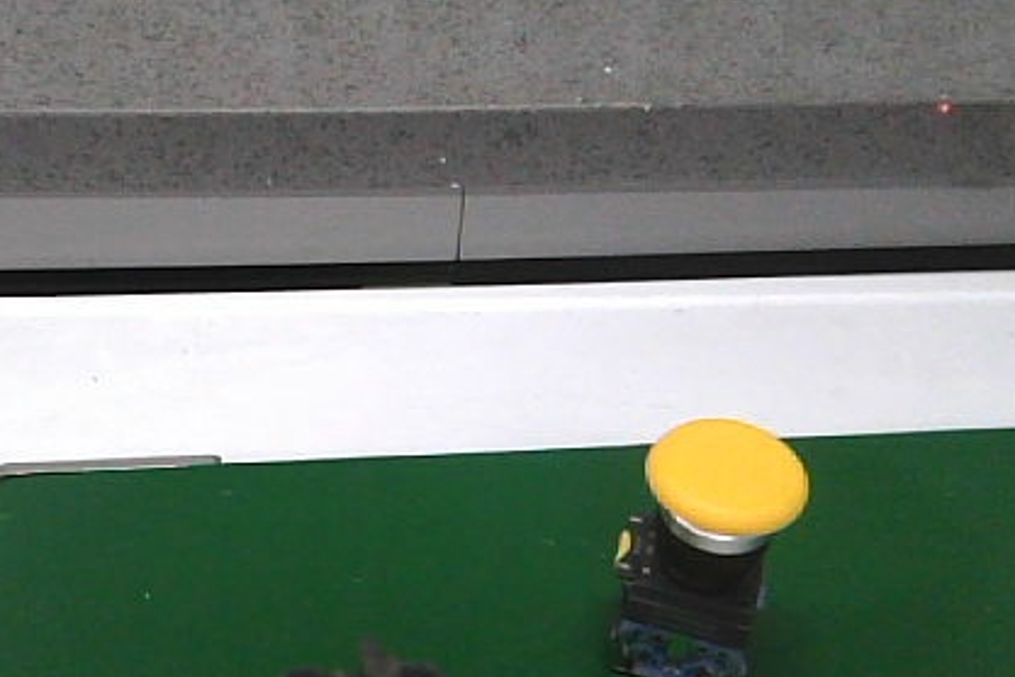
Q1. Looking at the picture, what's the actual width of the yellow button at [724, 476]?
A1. 1.5 inches

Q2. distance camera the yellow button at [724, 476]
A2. 11.9 inches

